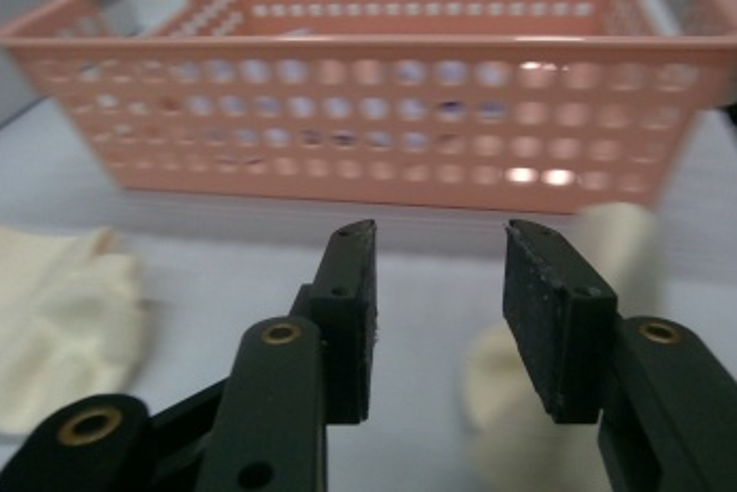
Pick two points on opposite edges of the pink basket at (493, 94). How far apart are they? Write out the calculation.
Actual size ~ 26.5 cm
Opposite edges: (54, 96), (716, 96)
Apparent size = 716 - 54 = 662 px
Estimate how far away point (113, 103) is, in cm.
20.0
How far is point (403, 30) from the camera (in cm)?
34.9
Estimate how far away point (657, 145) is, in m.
0.17
